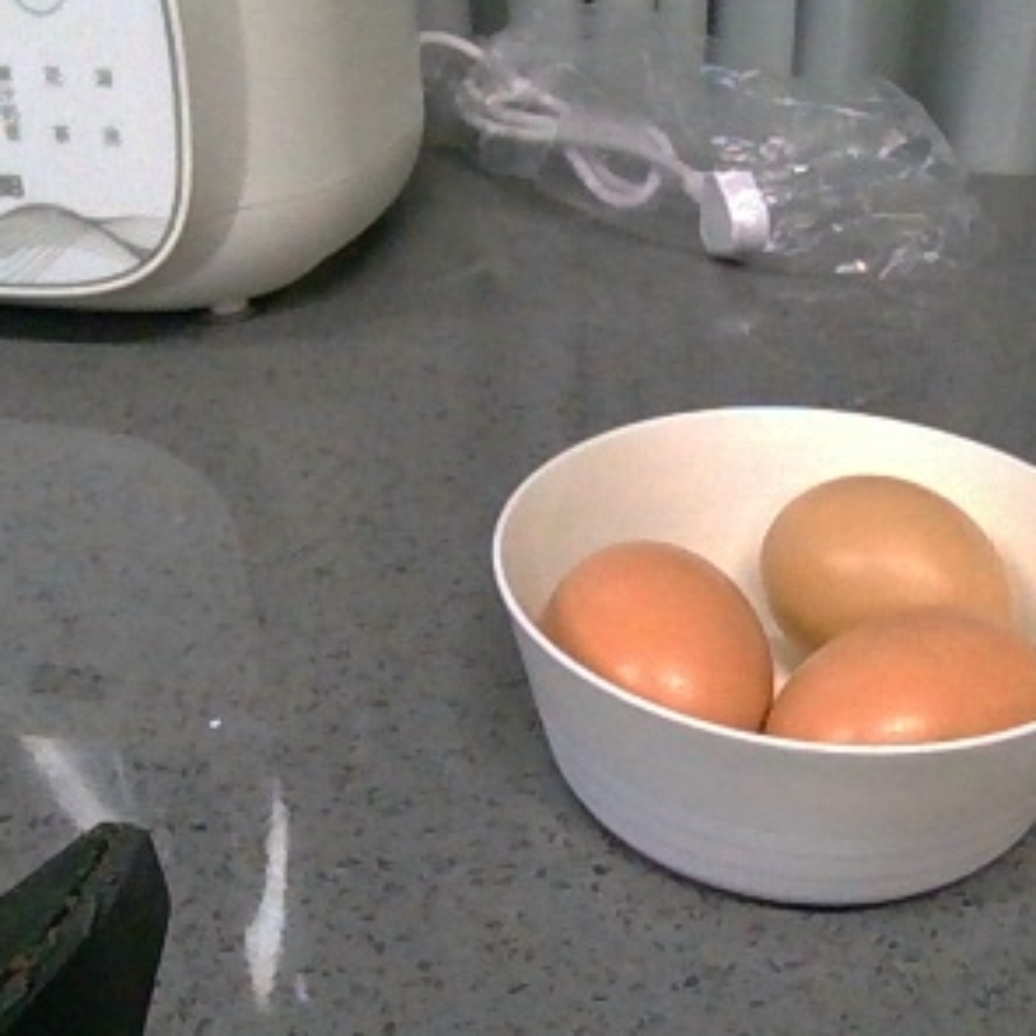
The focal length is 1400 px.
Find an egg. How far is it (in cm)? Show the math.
Position in the image: (645, 610)
Opposite edges: (566, 574), (772, 677)
Size in the image = sqrt((772 - 566)^2 + (677 - 574)^2) = 230 px
Physical size ≈ 4.3 cm
Depth = focal length * physical size / size in the image = 1400 * 4.3 / 230 = 26.2 cm
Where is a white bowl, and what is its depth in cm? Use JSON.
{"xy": [740, 810], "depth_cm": 22.0}
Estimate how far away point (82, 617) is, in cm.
31.6
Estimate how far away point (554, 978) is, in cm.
22.7
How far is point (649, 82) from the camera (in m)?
0.564
